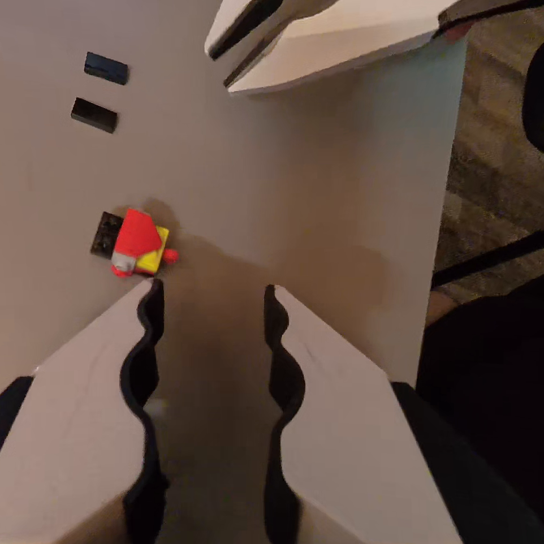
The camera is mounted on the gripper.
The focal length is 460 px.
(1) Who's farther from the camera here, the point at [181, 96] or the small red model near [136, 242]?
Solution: Out of the point at [181, 96] and the small red model near [136, 242], the one further from the camera is the point at [181, 96].
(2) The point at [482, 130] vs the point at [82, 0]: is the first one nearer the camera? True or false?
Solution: False.
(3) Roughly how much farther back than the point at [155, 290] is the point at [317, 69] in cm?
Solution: The range offset of the point at [317, 69] beyond the point at [155, 290] is 3.2cm.
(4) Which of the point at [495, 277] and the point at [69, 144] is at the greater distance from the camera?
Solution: For the point at [495, 277] versus the point at [69, 144], the deeper object is the point at [495, 277].
